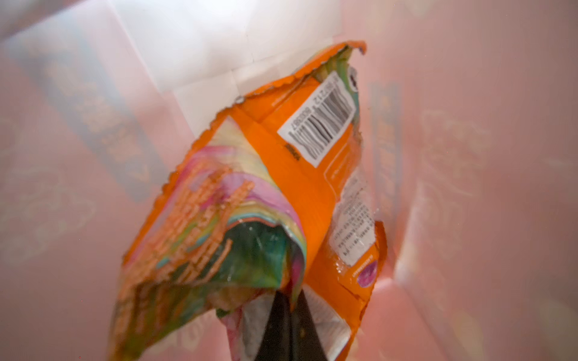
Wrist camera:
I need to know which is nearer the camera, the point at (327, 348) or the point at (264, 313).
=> The point at (264, 313).
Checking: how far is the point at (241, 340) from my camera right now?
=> 83 mm.
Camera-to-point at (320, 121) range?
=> 89 mm.
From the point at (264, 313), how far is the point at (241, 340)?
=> 15 mm.
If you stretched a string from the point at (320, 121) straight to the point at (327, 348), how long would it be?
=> 104 mm.
